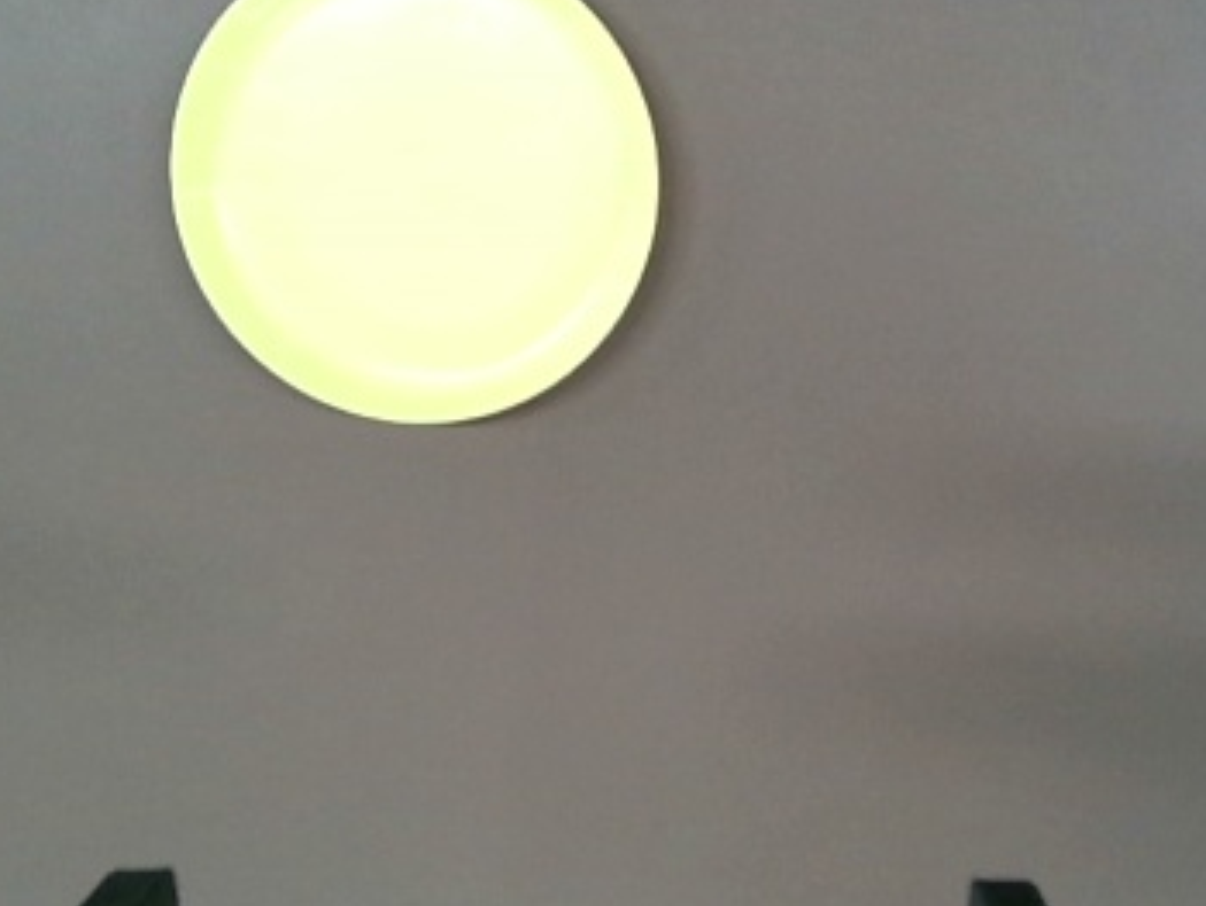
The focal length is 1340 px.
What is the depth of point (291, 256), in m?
0.522
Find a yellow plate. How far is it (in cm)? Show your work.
Position in the image: (411, 139)
Edges: (174, 175), (656, 175)
Apparent span = 656 - 174 = 482 px
Actual span: about 18.4 cm
Depth = focal length * actual span / apparent span = 1340 * 18.4 / 482 = 51.2 cm
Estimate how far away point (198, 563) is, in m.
0.551
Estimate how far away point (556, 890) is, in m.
0.571
